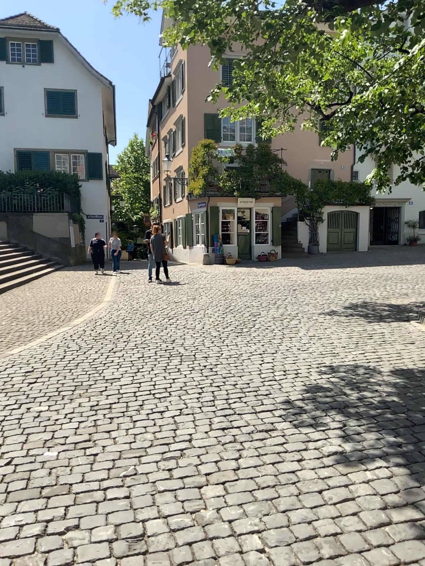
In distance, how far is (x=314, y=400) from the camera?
164 inches

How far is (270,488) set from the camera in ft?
9.38

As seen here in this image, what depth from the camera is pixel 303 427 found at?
3.71m

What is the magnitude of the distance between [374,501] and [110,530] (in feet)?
4.88

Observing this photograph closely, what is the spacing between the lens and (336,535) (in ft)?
7.97

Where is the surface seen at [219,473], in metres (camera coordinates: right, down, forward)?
(0.04, 1.24, 3.04)

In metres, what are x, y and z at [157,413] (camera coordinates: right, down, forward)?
(-0.48, 1.14, 4.05)

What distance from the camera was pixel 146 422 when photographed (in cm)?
388

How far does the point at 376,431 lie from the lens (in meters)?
3.60

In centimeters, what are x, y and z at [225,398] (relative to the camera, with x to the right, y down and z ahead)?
(11, 107, 430)

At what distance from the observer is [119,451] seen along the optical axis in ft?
11.2

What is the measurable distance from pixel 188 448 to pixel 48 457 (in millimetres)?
978

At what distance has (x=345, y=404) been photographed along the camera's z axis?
4062 mm

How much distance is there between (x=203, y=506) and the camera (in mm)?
2695
